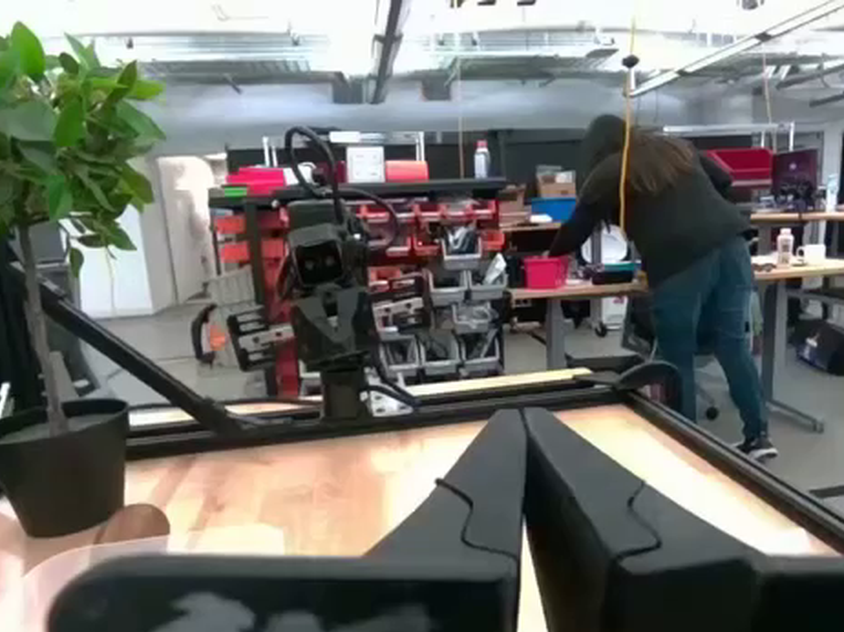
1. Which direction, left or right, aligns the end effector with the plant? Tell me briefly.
Looks like left.
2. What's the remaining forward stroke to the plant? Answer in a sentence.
The plant is 31.1 cm ahead.
